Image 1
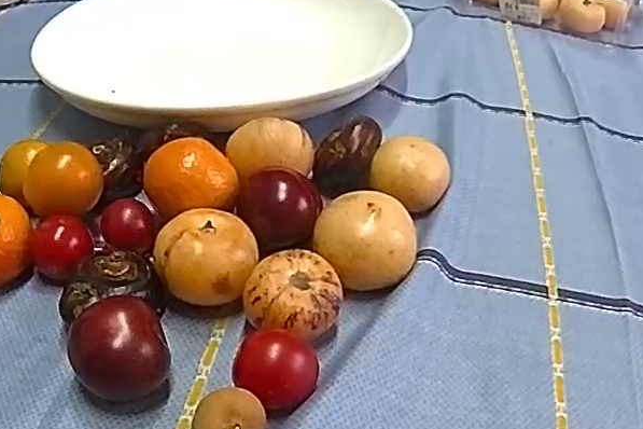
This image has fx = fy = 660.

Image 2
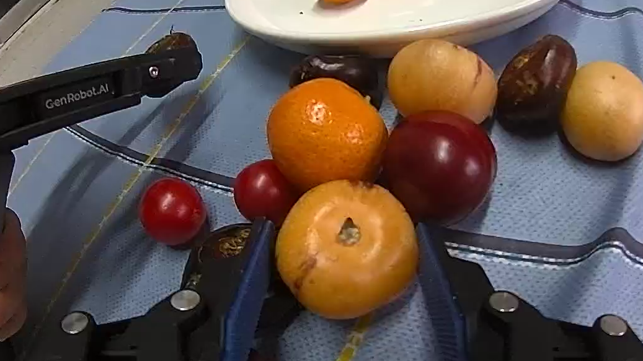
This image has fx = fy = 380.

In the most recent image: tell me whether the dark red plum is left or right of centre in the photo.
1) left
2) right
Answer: 2)
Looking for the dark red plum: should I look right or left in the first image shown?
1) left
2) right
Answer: 1)
